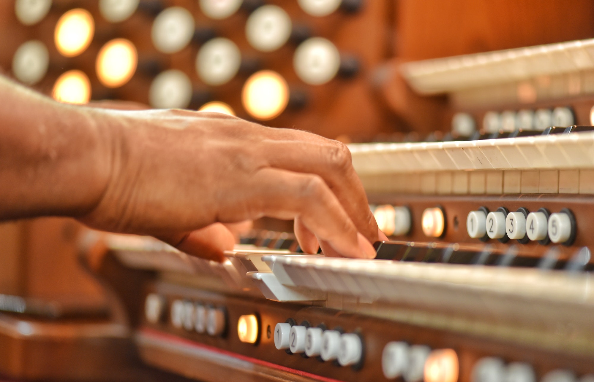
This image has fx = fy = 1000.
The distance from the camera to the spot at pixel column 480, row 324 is 63.2 centimetres.
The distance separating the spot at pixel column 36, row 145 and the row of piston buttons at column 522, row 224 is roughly 35.2 centimetres.
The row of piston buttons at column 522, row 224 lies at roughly 73.9 centimetres from the camera.
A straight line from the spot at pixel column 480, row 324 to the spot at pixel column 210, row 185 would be 20.2 centimetres long.
